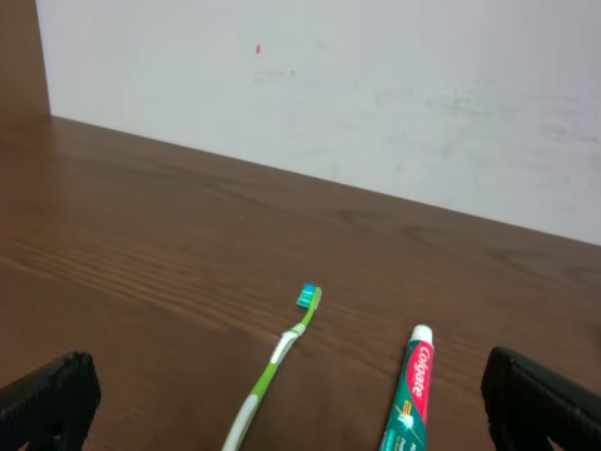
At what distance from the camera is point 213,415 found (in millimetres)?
266

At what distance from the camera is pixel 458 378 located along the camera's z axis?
0.331 metres

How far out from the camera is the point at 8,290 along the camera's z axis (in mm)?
327

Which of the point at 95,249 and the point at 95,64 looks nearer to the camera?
the point at 95,249

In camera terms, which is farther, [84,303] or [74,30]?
[74,30]

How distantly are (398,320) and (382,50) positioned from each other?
1.145 feet

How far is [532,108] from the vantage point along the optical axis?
52.6 cm

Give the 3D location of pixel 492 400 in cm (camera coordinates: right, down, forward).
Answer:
(4.3, 4.0, 9.3)

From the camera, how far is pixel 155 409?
262mm

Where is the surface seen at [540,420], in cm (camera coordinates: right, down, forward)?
(4.5, 3.6, 7.7)

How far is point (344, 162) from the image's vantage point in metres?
0.617

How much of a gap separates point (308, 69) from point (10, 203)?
1.332 ft

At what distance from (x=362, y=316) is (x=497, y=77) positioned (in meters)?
0.358

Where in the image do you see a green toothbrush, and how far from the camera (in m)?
[284,343], 0.325 m

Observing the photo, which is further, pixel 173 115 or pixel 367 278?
pixel 173 115

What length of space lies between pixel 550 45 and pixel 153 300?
526mm

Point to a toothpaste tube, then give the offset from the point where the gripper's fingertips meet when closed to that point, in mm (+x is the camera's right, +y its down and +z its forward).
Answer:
[407, 400], offset (79, 87, 188)

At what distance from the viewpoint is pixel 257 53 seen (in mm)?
568

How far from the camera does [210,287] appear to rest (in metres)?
0.376
